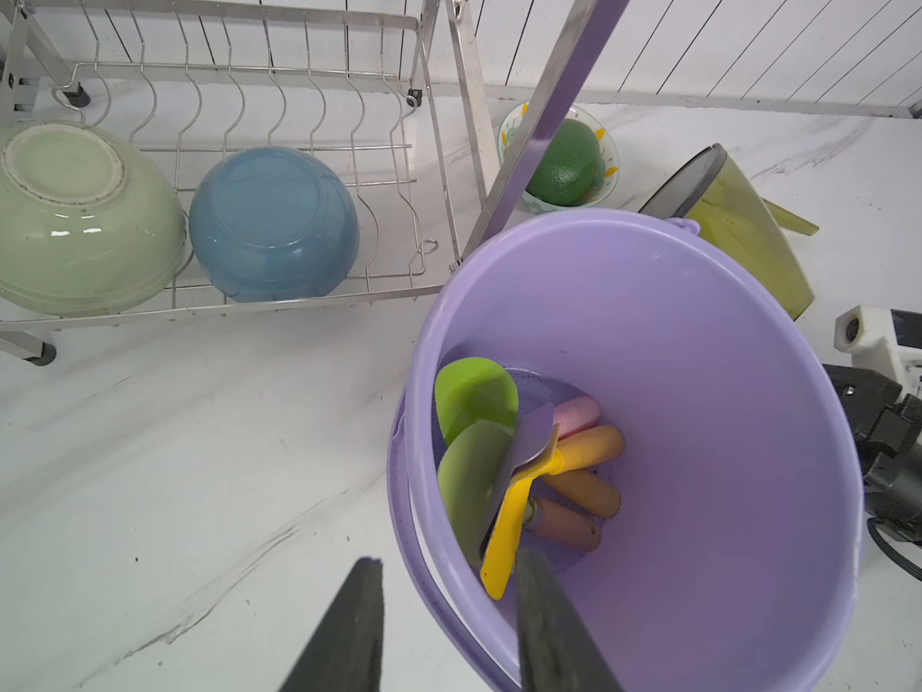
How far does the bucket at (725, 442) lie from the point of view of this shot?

~0.251 metres

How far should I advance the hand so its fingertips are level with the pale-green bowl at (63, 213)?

~0.160 metres

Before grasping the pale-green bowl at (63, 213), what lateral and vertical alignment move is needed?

0.193 metres left, 0.040 metres up

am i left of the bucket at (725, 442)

Yes

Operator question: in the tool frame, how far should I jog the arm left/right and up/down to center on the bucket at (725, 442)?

0.172 metres right, 0.080 metres down

